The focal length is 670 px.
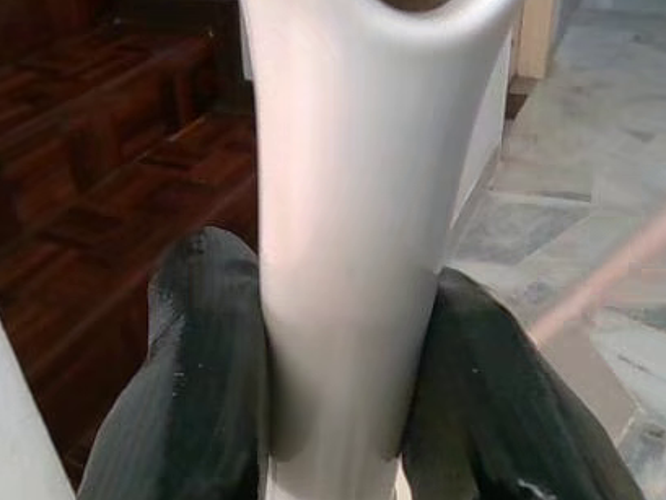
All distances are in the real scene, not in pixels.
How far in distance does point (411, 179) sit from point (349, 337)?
0.065 feet

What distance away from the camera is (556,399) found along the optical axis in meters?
0.068

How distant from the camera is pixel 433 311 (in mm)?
81

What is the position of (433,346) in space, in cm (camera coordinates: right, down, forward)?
(1.2, 1.1, 7.9)

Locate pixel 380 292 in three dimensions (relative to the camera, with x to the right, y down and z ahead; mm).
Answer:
(5, 4, 71)

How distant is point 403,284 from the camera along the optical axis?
71 mm

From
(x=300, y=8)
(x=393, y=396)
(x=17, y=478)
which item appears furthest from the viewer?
(x=17, y=478)

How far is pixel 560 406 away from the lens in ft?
0.221

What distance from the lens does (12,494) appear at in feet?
1.344

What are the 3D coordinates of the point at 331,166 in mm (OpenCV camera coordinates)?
(0, -8, 63)

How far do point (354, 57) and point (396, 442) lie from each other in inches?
2.06

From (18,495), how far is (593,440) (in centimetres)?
43.9

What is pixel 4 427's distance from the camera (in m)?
0.393

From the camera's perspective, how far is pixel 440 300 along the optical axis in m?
0.082

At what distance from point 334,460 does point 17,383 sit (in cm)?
36.9

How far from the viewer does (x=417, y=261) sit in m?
0.071

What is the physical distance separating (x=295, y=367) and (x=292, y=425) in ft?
0.035

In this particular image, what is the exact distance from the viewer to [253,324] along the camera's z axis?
76mm

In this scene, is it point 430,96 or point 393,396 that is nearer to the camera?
point 430,96

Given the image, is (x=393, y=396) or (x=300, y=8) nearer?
(x=300, y=8)

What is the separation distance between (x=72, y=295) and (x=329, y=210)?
82.1cm

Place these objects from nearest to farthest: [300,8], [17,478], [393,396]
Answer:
[300,8] → [393,396] → [17,478]

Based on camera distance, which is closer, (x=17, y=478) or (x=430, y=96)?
(x=430, y=96)
